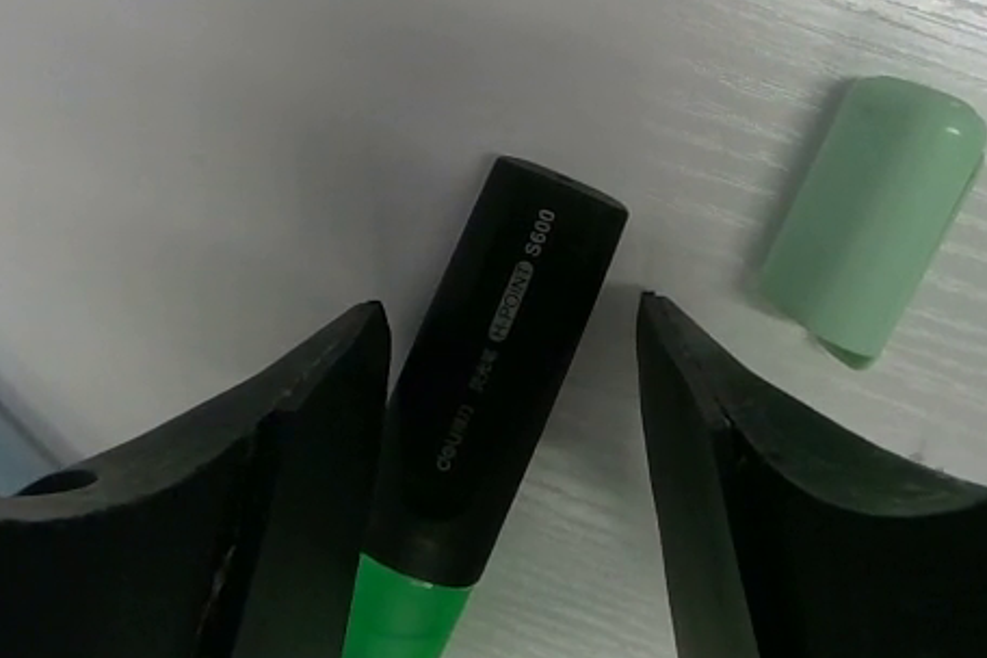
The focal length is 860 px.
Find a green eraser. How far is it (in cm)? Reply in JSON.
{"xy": [899, 159], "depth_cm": 12.5}
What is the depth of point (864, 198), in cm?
12.8
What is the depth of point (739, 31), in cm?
14.2
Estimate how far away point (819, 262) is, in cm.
13.2
